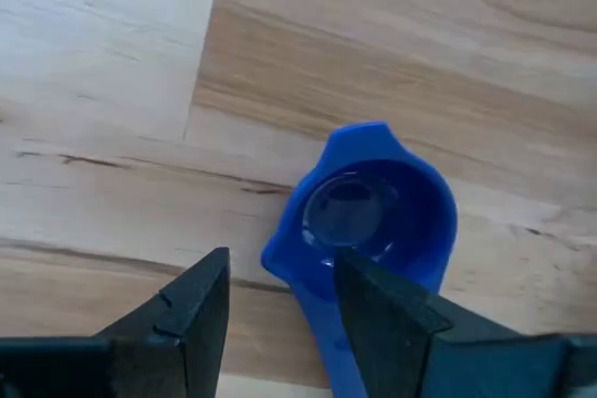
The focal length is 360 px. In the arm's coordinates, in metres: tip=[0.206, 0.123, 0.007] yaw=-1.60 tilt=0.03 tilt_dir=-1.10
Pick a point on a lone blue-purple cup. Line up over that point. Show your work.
Lone blue-purple cup: at (366, 216)
Spot straight below the gripper: (287, 261)
Gap right in the picture: about 0.028 m
Gap up in the picture: about 0.009 m
Picture right, in the arm's axes = (cos(yaw), sin(yaw)) = (cos(-1.60), sin(-1.60)) = (-0.029, -1.000)
Picture up, in the arm's axes = (-sin(yaw), cos(yaw)) = (1.000, -0.029)
Move = gap right * picture right + gap up * picture up = 0.028 * (-0.029, -1.000) + 0.009 * (1.000, -0.029) = (0.008, -0.028) m
Goal = tip + move = (0.206, 0.123) + (0.008, -0.028) = (0.214, 0.095) m
Distance to move = sqrt(0.008^2 + (-0.028)^2) = 0.029 m
Lined up before moving (within 0.02 m)? 0.029 >= 0.02, so no
